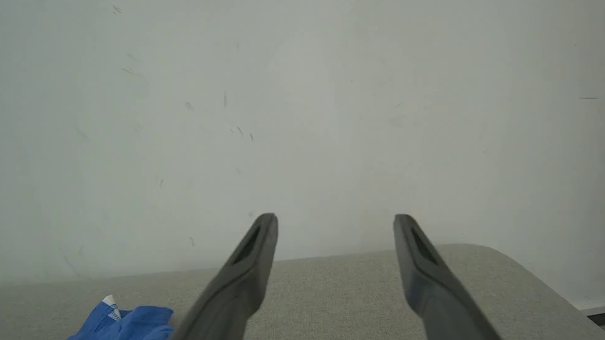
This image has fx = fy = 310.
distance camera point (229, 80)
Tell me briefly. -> I'd say 51.7 cm.
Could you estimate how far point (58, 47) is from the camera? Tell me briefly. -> 51.1 cm.
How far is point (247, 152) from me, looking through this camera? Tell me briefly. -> 54.8 cm, roughly.
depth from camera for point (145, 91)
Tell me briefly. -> It's about 52.4 cm away.
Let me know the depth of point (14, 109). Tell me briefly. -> The camera is 53.8 cm from point (14, 109).
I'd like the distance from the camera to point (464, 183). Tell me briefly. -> Approximately 55.0 cm.
